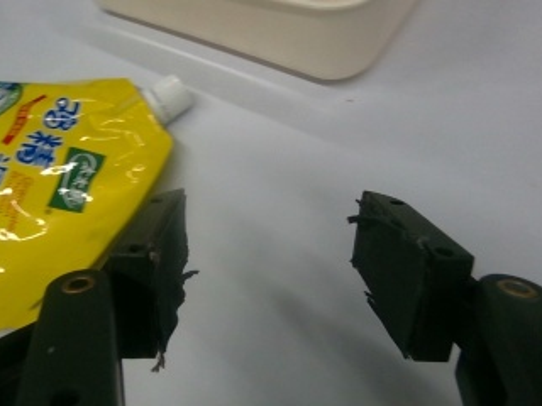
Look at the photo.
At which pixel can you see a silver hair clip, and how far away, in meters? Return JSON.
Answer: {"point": null, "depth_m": null}
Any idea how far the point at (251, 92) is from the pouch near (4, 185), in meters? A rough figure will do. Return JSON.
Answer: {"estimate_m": 0.14}
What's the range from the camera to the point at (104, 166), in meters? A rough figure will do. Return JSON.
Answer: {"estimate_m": 0.17}
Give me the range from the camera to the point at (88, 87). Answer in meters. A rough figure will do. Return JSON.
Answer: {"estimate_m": 0.20}
